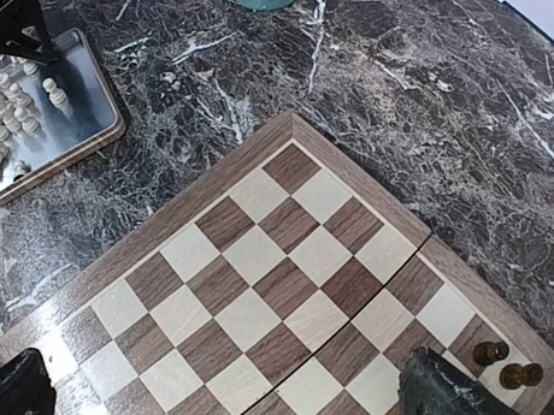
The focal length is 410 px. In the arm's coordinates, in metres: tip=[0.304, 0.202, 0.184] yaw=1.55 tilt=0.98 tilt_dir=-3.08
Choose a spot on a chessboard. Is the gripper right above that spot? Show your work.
Chessboard: pixel (253, 324)
Going straight down, the gripper lands at: (259, 383)
Error right in the picture ≈ -0.002 m
Error up in the picture ≈ 0.037 m
Picture right, in the arm's axes = (cos(yaw), sin(yaw)) = (cos(1.55), sin(1.55)) = (0.021, 1.000)
Picture up, in the arm's axes = (-sin(yaw), cos(yaw)) = (-1.000, 0.021)
Move = error right × picture right + error up × picture up = -0.002 × (0.021, 1.000) + 0.037 × (-1.000, 0.021) = (-0.037, -0.001) m
Target = tip + move = (0.304, 0.202) + (-0.037, -0.001) = (0.267, 0.201) m
Distance to move = √((-0.037)² + (-0.001)²) = 0.037 m
Lined up (within 0.02 m)? 0.037 ≥ 0.02, so no
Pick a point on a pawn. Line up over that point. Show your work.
Pawn: pixel (516, 375)
Going straight down, the gripper lands at: (259, 383)
Error right in the picture ≈ 0.155 m
Error up in the picture ≈ -0.018 m
Picture right, in the arm's axes = (cos(yaw), sin(yaw)) = (cos(1.55), sin(1.55)) = (0.021, 1.000)
Picture up, in the arm's axes = (-sin(yaw), cos(yaw)) = (-1.000, 0.021)
Move = error right × picture right + error up × picture up = 0.155 × (0.021, 1.000) + (-0.018) × (-1.000, 0.021) = (0.021, 0.155) m
Target = tip + move = (0.304, 0.202) + (0.021, 0.155) = (0.325, 0.357) m
Distance to move = √(0.021² + 0.155²) = 0.156 m
Already lined up (within 0.02 m)? 0.156 ≥ 0.02, so no
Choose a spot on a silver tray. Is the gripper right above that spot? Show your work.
Silver tray: pixel (71, 135)
Going straight down, the gripper lands at: (259, 383)
Error right in the picture ≈ -0.165 m
Error up in the picture ≈ 0.209 m
Picture right, in the arm's axes = (cos(yaw), sin(yaw)) = (cos(1.55), sin(1.55)) = (0.021, 1.000)
Picture up, in the arm's axes = (-sin(yaw), cos(yaw)) = (-1.000, 0.021)
Move = error right × picture right + error up × picture up = -0.165 × (0.021, 1.000) + 0.209 × (-1.000, 0.021) = (-0.212, -0.161) m
Target = tip + move = (0.304, 0.202) + (-0.212, -0.161) = (0.092, 0.041) m
Distance to move = √((-0.212)² + (-0.161)²) = 0.266 m
Lined up (within 0.02 m)? 0.266 ≥ 0.02, so no
